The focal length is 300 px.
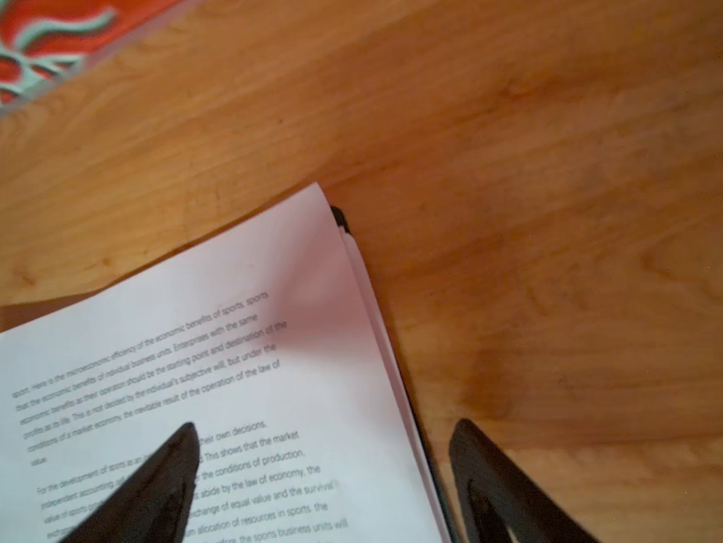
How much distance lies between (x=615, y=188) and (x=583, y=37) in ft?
0.157

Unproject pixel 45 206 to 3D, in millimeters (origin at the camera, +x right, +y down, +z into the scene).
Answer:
(-170, -33, 144)

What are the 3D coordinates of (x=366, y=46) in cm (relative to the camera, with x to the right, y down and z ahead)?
(0.1, -8.3, 11.8)

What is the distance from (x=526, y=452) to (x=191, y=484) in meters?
0.106

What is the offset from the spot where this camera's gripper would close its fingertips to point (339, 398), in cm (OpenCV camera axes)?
(0.3, -0.3, 2.1)

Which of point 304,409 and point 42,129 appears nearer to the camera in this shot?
point 304,409

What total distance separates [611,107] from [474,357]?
87mm

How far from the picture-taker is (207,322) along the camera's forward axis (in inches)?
4.93

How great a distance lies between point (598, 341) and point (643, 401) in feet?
0.064

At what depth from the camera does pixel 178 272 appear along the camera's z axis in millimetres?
128

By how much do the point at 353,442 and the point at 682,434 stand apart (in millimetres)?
99

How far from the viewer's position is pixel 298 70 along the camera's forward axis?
4.81 inches

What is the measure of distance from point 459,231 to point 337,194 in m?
0.047

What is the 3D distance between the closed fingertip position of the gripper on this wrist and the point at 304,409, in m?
0.026

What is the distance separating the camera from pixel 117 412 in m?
0.132

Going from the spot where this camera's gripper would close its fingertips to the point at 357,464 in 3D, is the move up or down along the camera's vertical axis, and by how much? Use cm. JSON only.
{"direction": "down", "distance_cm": 1.9}

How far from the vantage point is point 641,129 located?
104 mm

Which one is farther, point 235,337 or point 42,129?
point 42,129

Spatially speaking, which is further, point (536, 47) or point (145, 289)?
point (145, 289)

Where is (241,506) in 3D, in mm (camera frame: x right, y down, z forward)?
(-50, 90, 122)

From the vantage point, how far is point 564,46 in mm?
107

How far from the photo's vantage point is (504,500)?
74mm

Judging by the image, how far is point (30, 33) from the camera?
14.1 centimetres

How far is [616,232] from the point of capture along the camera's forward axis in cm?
10.5

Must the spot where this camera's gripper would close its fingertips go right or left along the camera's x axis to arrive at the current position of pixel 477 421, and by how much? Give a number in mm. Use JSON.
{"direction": "right", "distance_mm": 51}
